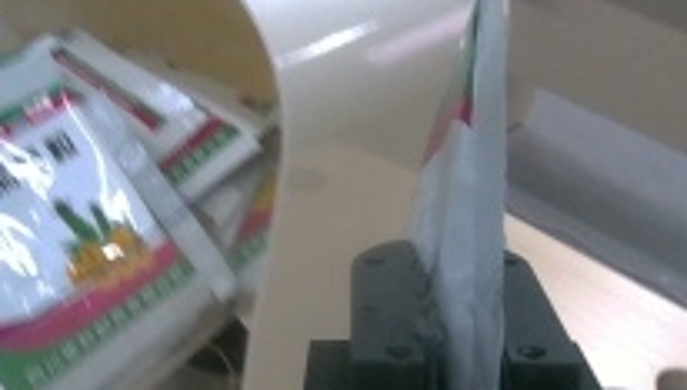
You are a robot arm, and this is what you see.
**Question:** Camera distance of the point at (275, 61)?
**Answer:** 19.0 cm

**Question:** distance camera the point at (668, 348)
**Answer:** 43.2 cm

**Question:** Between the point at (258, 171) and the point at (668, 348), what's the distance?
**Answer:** 30.5 cm

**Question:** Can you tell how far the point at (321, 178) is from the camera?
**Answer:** 22.2 cm

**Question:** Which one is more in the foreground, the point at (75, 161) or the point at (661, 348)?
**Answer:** The point at (75, 161)

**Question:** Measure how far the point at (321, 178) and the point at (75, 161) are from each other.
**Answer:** 7.0 cm

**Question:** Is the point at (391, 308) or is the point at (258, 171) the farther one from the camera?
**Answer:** The point at (258, 171)

